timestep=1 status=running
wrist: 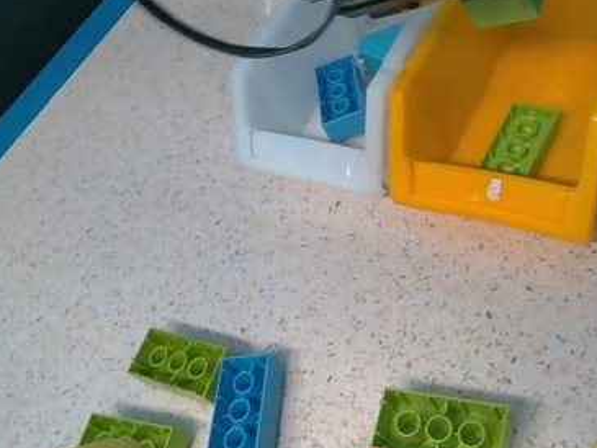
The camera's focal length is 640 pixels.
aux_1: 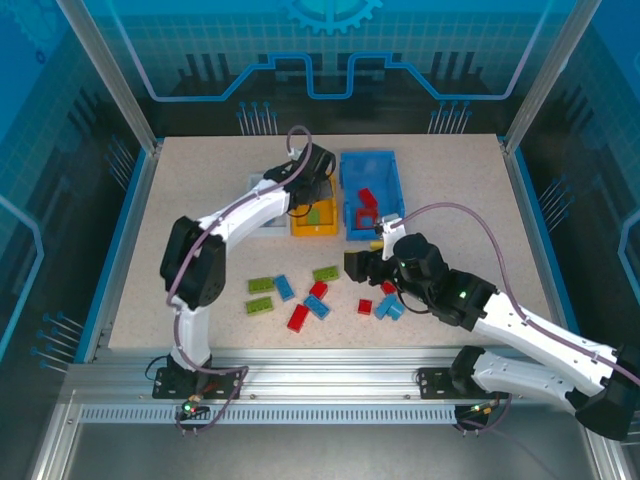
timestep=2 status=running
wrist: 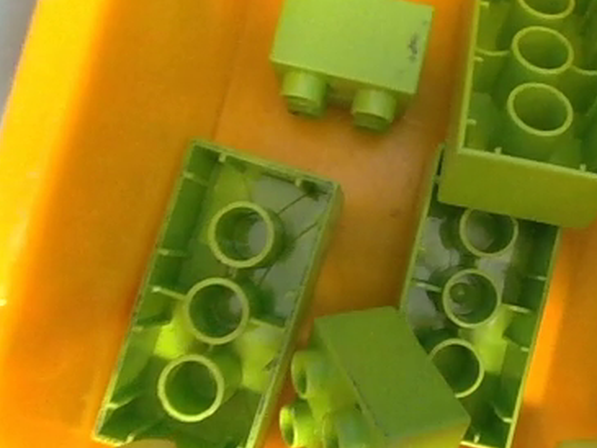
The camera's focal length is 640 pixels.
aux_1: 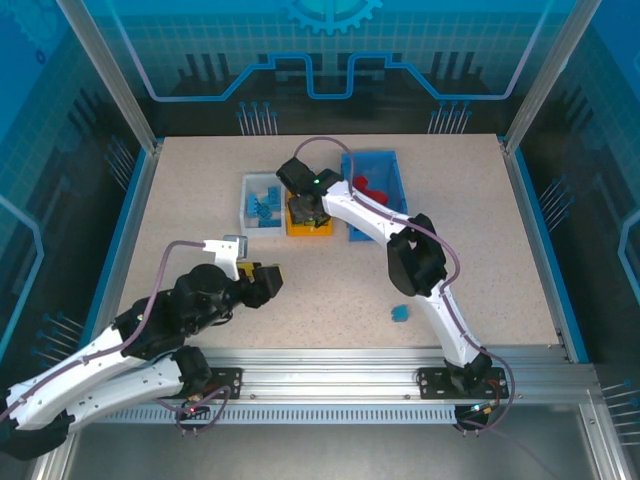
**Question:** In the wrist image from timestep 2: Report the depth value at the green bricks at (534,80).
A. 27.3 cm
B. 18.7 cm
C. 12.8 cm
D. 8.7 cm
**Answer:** C

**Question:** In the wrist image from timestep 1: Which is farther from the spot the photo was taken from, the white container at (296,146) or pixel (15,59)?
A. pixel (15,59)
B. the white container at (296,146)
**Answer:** A

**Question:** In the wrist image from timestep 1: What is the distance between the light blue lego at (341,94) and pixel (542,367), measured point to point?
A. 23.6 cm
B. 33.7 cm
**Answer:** A

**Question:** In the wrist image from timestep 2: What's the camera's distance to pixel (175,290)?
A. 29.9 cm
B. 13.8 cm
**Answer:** B

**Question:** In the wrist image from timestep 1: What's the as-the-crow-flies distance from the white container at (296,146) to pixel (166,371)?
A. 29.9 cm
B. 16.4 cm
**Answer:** B

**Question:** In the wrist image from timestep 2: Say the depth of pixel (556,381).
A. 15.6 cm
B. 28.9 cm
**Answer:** A

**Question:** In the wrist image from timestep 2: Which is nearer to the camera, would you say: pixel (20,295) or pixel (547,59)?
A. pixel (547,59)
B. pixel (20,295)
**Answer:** B

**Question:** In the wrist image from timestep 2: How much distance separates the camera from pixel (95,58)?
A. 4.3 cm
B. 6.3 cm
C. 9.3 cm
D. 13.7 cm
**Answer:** C

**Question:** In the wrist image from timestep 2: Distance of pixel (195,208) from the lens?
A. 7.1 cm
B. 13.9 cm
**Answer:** B

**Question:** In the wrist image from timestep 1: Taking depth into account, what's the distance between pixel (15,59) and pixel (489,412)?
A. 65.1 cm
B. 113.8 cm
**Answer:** A

